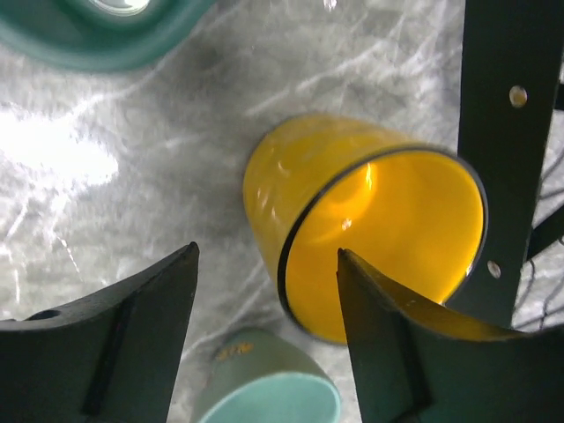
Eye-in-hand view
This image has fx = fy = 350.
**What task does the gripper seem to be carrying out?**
Picking up a cup

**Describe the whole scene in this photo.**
Two black gripper fingers reach in from the bottom of the view, with one at the opening of a yellow cup that has a dark rim. The cup lies on a shiny grey marbled surface, with a green cup-like object with a pale interior below it and part of a rounded teal object at the top left. A black strip with metal fasteners and some thin wires run along the right side.

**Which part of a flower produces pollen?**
The anther, part of the stamen

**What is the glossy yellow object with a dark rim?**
It is a cup or mug lying on its side.

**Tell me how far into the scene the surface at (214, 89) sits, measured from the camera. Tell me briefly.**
The surface at (214, 89) is at a depth of 16.7 cm.

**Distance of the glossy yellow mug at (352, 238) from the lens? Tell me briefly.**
Measured from the camera, the glossy yellow mug at (352, 238) is 20.2 cm away.

